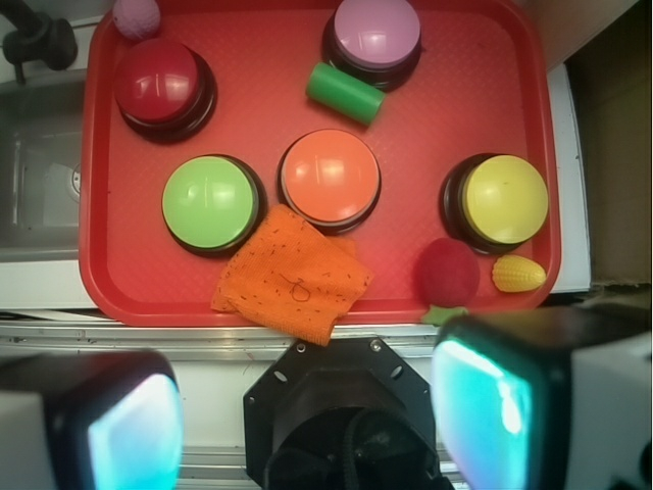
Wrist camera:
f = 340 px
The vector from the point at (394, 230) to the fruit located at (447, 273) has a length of 0.059 meters.
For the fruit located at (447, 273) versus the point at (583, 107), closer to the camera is the fruit located at (447, 273).
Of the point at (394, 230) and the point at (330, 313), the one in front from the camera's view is the point at (330, 313).
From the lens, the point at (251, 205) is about 0.256 meters away.
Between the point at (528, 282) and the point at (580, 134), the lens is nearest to the point at (528, 282).
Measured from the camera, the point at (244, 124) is 0.287 meters away.
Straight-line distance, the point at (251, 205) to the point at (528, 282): 0.222 meters.
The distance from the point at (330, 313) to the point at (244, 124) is 0.175 meters.
